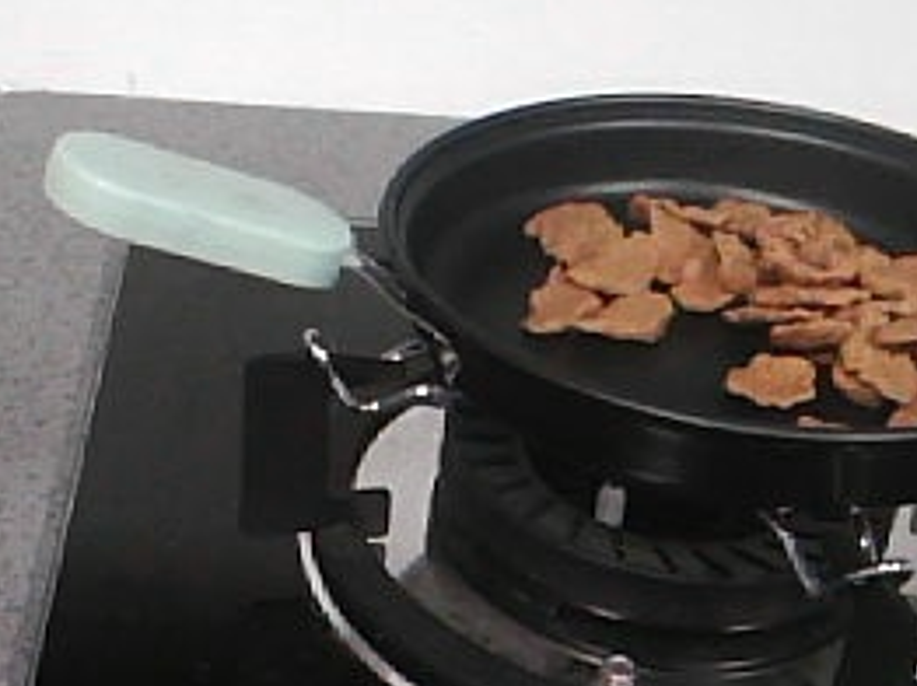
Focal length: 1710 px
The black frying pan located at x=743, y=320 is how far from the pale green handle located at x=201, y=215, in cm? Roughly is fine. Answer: 14
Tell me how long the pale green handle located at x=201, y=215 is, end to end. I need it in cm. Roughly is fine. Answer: 6
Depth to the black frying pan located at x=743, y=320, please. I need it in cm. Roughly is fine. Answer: 40
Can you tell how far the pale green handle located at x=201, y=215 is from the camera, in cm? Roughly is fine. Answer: 33
